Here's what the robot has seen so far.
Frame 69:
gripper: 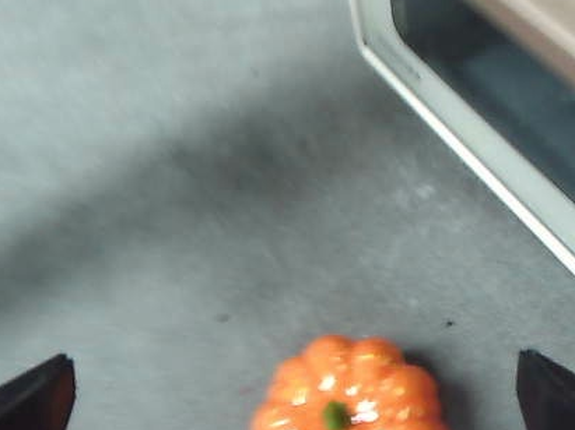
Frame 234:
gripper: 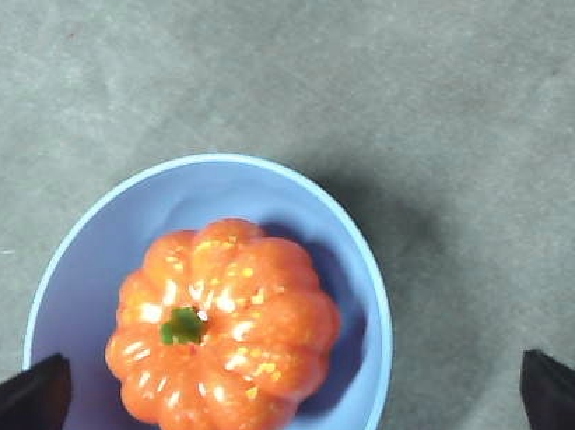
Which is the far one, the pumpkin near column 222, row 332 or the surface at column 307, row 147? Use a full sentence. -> In terms of distance to the camera, between the pumpkin near column 222, row 332 and the surface at column 307, row 147 the larger belongs to the surface at column 307, row 147.
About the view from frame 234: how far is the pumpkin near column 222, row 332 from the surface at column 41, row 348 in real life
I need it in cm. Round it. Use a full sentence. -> Measured point to point, the surface at column 41, row 348 and the pumpkin near column 222, row 332 are 7 cm apart.
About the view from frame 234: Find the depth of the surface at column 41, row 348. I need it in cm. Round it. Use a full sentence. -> Along the camera's viewing axis, the surface at column 41, row 348 is 23 cm out.
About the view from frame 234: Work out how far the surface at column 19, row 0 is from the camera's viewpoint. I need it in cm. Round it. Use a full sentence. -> The surface at column 19, row 0 lies at roughly 36 cm from the camera.
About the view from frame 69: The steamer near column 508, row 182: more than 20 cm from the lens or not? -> Yes
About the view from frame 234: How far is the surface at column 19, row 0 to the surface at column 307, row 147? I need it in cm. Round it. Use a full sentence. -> From the surface at column 19, row 0 to the surface at column 307, row 147 it is 20 cm.
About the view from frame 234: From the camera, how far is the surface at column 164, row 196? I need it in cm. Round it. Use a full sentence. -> Along the camera's viewing axis, the surface at column 164, row 196 is 25 cm out.
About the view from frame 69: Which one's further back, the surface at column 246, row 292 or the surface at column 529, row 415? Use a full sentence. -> Of the surface at column 246, row 292 and the surface at column 529, row 415, the one with the larger depth is the surface at column 246, row 292.
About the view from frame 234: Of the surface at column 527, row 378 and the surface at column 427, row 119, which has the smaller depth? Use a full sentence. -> Of the surface at column 527, row 378 and the surface at column 427, row 119, the shallower in depth is the surface at column 527, row 378.
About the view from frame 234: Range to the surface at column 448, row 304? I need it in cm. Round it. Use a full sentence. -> The distance between the lens and the surface at column 448, row 304 is 25 cm.
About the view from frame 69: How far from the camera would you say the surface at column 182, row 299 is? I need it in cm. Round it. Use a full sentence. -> Looking through the camera, the surface at column 182, row 299 is about 36 cm away.
